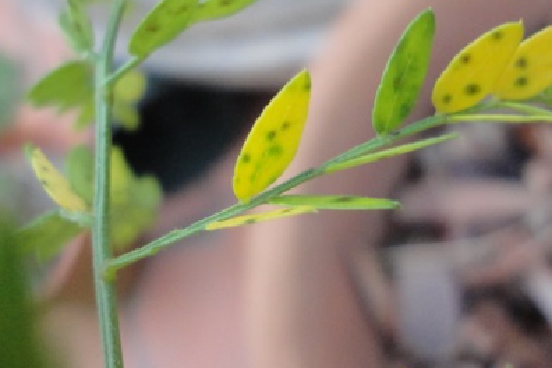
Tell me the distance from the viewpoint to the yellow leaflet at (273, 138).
17.5 cm
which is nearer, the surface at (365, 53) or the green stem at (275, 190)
The green stem at (275, 190)
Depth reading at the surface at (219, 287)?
46.0 cm
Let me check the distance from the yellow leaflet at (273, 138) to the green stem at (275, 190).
0.8 cm
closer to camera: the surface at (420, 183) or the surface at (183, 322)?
The surface at (420, 183)
